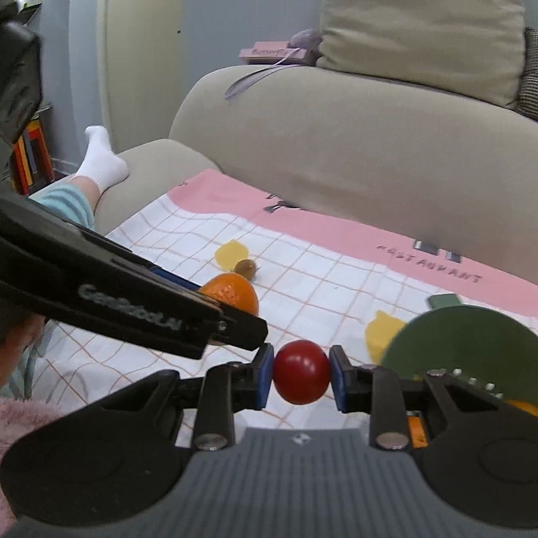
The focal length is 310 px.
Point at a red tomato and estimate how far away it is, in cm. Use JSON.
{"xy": [301, 366], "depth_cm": 13.1}
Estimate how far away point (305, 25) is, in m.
0.57
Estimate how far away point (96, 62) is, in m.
1.22
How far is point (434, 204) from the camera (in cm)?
47.5
